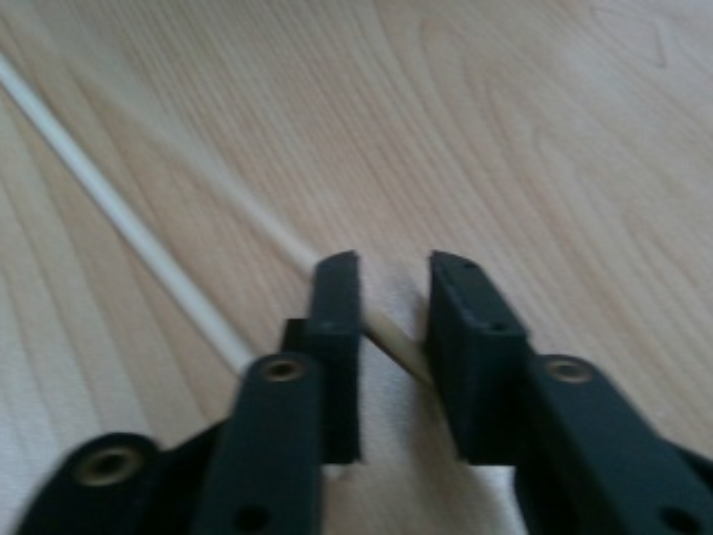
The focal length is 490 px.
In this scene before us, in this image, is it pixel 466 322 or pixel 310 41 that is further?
pixel 310 41

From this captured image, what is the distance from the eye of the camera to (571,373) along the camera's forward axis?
0.226 feet

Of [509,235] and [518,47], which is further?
[518,47]

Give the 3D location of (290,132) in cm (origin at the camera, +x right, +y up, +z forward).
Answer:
(-1.9, 3.8, 13.7)

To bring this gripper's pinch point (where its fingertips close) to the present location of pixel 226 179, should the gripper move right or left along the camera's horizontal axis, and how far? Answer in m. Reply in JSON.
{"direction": "left", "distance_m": 0.043}

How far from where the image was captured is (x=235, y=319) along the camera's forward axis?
11.4 cm

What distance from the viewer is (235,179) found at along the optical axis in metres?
0.130

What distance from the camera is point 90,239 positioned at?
0.123 metres

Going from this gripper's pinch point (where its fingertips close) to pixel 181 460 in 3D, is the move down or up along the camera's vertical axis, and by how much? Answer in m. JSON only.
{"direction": "down", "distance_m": 0.018}

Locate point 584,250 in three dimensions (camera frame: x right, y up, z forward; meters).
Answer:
(0.057, 0.004, 0.121)

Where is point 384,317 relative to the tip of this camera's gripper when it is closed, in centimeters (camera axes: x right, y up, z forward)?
(-0.2, -0.4, -1.5)

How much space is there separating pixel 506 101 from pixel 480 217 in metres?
0.041

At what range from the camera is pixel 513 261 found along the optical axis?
120mm

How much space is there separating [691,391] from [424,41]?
120mm

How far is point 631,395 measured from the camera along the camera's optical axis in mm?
106

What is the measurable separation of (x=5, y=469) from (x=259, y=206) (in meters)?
0.080

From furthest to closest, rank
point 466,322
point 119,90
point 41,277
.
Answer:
point 119,90 > point 41,277 > point 466,322

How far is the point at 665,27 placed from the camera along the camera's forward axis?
6.07 inches

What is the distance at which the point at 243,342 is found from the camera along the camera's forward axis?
0.111 metres

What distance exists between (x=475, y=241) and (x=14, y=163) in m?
0.128

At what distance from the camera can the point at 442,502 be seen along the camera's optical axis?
0.319 feet

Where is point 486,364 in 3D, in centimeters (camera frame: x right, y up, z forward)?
(1.9, -1.4, 7.2)

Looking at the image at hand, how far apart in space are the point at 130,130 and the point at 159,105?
1.1 cm

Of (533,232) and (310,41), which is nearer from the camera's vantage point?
(533,232)

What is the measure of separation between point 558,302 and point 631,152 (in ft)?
0.170

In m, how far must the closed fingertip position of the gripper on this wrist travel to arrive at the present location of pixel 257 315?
0.031

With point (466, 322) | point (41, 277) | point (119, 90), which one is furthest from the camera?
point (119, 90)
